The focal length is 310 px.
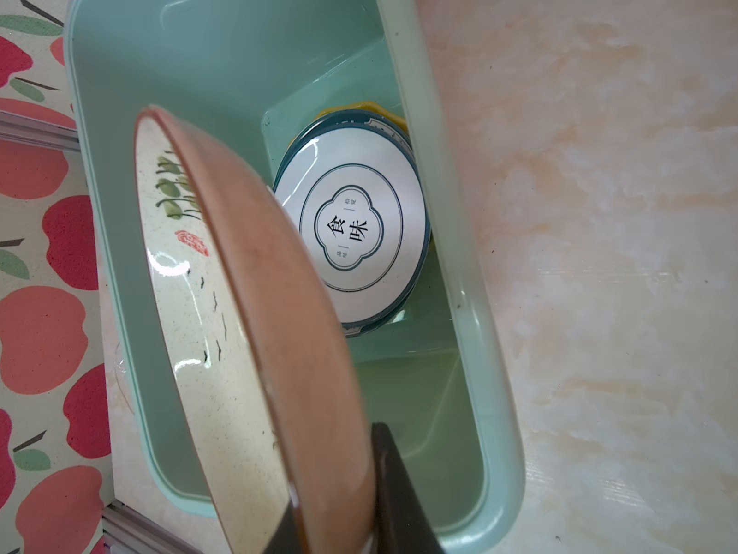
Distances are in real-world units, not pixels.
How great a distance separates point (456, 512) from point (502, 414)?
0.160ft

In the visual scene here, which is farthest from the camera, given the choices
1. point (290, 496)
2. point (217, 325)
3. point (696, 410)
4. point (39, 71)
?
point (39, 71)

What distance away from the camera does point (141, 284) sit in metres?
0.236

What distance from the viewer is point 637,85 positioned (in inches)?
9.56

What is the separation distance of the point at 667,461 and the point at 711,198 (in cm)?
19.1

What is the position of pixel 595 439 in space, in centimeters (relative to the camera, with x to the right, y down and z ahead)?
(19.1, 12.8, 28.0)

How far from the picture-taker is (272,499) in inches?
6.00

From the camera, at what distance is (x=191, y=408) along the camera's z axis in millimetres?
179

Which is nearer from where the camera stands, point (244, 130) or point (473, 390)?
point (473, 390)

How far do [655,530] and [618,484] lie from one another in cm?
3.7

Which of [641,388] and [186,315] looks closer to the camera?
[186,315]

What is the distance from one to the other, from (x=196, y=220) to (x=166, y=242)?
2.3cm

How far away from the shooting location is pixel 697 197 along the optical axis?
0.238 meters

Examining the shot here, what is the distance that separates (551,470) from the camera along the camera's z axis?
11.68 inches

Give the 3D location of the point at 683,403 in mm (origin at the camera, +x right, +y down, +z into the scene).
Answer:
(238, 90, 255)

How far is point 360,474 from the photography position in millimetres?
66

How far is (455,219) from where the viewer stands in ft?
0.390
